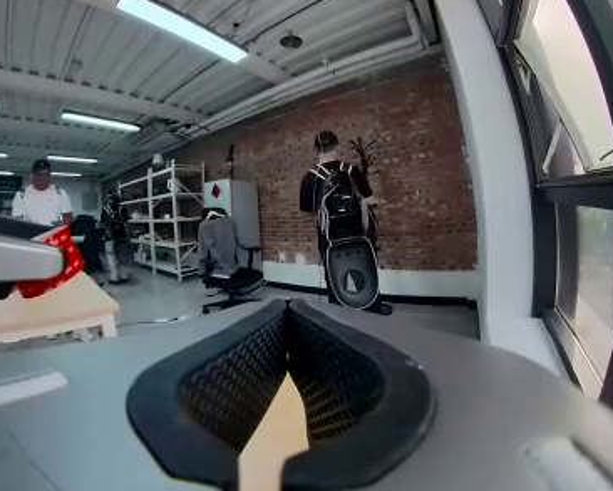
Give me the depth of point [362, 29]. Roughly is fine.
80 inches

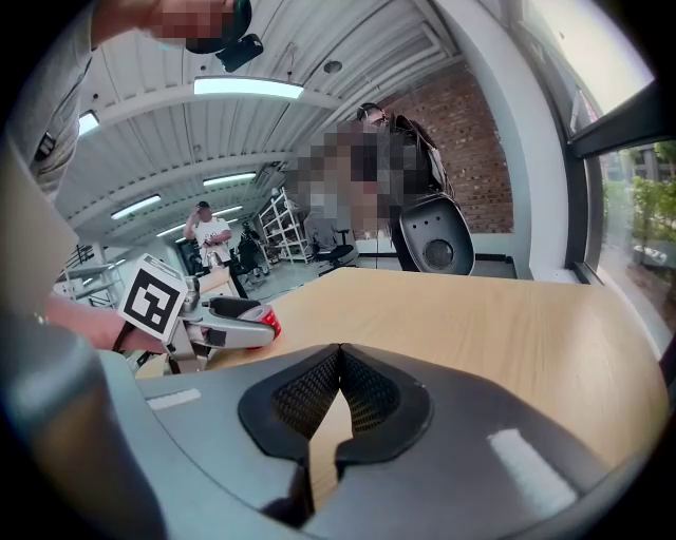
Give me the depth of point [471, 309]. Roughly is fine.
7 inches

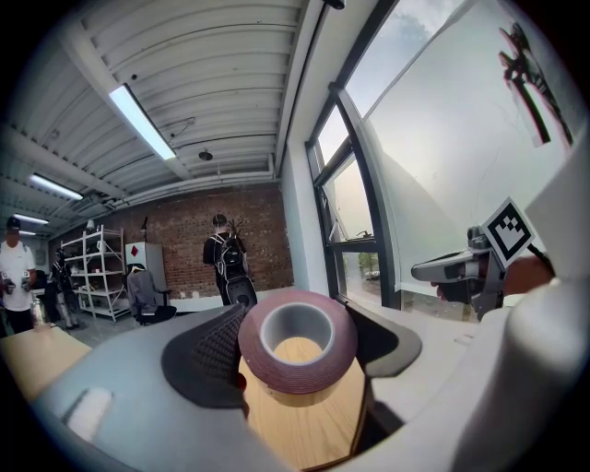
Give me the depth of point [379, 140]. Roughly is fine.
31 inches

